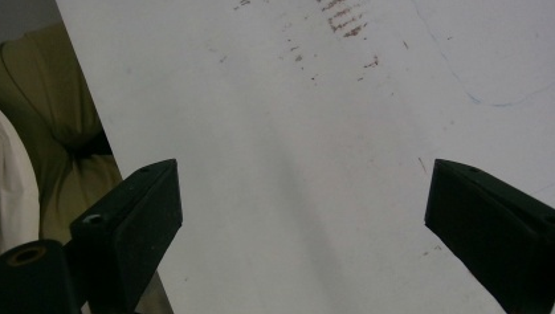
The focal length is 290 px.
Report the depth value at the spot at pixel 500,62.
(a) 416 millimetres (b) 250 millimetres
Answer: (b) 250 millimetres
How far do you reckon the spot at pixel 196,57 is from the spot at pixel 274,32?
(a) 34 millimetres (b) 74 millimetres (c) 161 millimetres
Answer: (b) 74 millimetres
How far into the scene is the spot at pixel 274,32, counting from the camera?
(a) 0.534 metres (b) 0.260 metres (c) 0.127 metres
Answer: (b) 0.260 metres
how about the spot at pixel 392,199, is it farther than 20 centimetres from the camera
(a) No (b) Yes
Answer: (b) Yes
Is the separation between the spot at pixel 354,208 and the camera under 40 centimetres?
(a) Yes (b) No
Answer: (a) Yes
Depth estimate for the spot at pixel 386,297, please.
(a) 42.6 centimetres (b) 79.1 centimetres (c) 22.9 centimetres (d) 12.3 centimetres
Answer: (c) 22.9 centimetres
